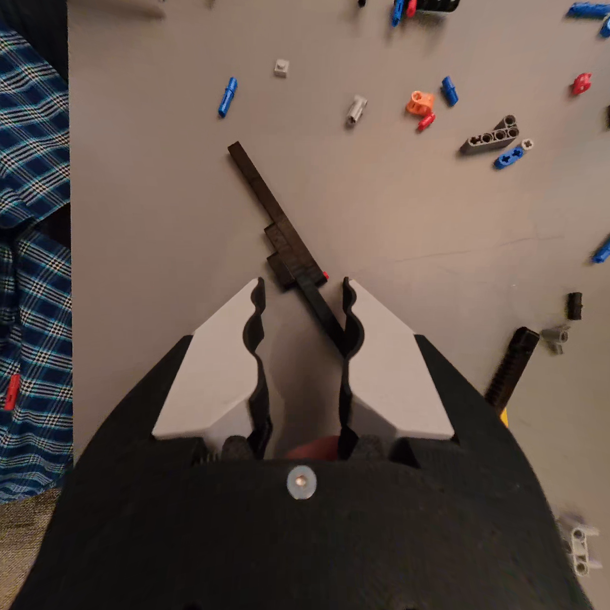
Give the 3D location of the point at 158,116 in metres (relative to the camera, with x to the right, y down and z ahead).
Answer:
(-0.095, -0.123, 0.167)

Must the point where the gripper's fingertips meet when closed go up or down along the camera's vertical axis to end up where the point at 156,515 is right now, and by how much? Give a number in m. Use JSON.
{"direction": "down", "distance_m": 0.052}

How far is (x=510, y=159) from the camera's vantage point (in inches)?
6.11

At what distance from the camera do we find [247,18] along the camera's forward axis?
171mm

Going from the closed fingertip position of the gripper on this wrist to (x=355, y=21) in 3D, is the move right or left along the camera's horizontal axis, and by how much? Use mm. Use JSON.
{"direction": "right", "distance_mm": 33}

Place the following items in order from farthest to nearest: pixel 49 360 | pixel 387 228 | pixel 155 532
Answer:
pixel 49 360 > pixel 387 228 > pixel 155 532

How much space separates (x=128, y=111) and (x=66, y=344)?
167 mm

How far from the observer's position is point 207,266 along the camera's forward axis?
15.8cm

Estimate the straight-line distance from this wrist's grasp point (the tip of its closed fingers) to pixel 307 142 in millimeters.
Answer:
90

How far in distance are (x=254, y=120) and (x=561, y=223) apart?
20.2 centimetres

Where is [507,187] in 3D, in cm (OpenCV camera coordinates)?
(12.5, -7.3, 15.9)

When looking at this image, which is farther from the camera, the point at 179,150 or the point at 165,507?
the point at 179,150

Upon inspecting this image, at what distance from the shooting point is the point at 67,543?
45 millimetres

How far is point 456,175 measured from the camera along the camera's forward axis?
16.0 centimetres

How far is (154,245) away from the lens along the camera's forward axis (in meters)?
0.160

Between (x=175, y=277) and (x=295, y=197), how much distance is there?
9.0 centimetres

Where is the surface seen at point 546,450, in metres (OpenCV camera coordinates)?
(0.137, 0.082, 0.145)

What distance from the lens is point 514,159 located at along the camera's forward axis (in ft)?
0.509

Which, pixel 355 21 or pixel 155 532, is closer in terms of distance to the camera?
pixel 155 532

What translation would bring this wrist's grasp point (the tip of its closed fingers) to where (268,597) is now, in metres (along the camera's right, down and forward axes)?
(-0.006, 0.057, -0.115)

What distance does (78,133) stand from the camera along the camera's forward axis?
0.544 ft

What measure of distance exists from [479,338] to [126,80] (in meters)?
0.278

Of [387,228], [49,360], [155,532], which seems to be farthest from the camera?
[49,360]

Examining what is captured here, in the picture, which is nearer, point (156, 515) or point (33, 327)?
point (156, 515)

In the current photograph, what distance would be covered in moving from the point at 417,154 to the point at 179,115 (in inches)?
6.13

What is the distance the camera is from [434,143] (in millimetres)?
162

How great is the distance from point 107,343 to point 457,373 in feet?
0.598
